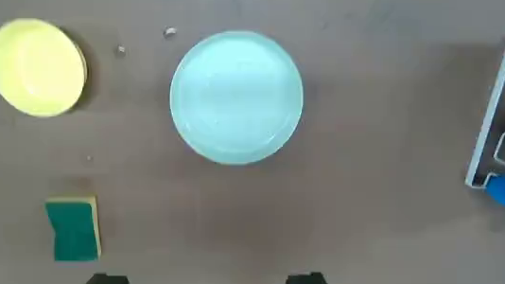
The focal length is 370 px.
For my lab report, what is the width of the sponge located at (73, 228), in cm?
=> About 7.1 cm, judging by the image.
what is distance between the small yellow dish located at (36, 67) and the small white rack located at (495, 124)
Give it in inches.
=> Estimated: 26.0 in.
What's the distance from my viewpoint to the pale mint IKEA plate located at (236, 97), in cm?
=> Somewhere near 51.8 cm.
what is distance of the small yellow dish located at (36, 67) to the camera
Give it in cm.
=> I'd estimate 49.4 cm.
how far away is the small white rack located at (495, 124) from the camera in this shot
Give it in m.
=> Its depth is about 0.536 m.
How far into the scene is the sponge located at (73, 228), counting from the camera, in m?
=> 0.561 m or so.
